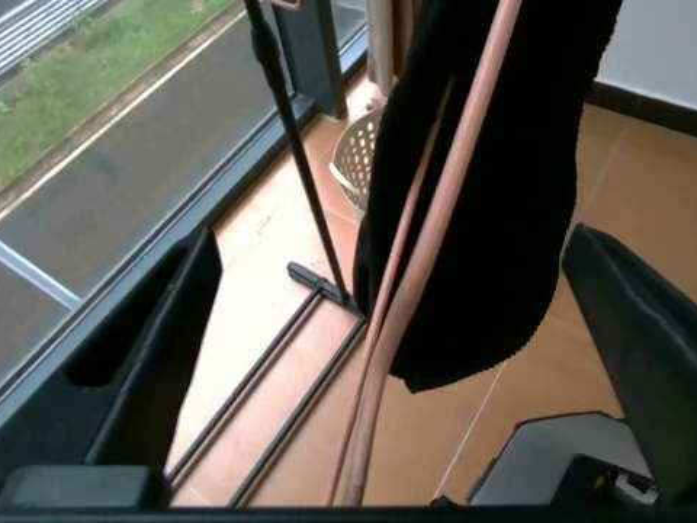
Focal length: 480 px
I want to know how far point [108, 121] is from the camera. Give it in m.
The depth is 1.161 m.
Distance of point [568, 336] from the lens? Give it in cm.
118.6 cm, roughly.
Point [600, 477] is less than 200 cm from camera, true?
yes
